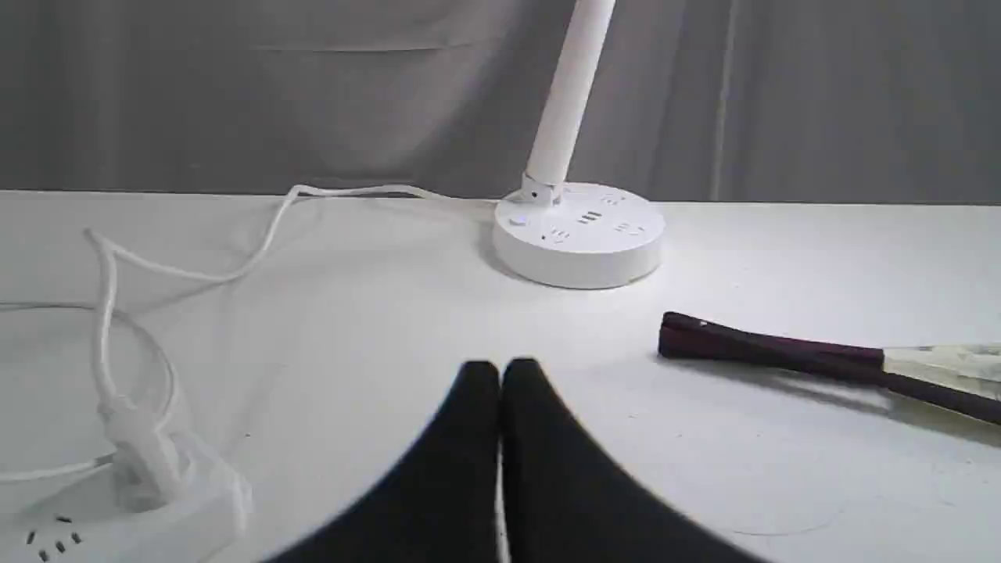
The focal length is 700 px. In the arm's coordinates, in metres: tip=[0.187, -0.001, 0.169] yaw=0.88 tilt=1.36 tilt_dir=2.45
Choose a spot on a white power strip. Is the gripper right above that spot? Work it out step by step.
White power strip: at (117, 517)
Spot straight below the gripper: below the picture
Offset right in the picture ≈ -0.164 m
Offset up in the picture ≈ 0.116 m
Picture right, in the arm's axes = (cos(yaw), sin(yaw)) = (cos(0.88), sin(0.88)) = (0.637, 0.771)
Picture up, in the arm's axes = (-sin(yaw), cos(yaw)) = (-0.771, 0.637)
Move = offset right × picture right + offset up × picture up = -0.164 × (0.637, 0.771) + 0.116 × (-0.771, 0.637) = (-0.194, -0.053) m
New position = tip + move = (0.187, -0.001) + (-0.194, -0.053) = (-0.007, -0.054) m
Length of the move = √((-0.194)² + (-0.053)²) = 0.201 m
Lined up (within 0.02 m)? 0.201 ≥ 0.02, so no
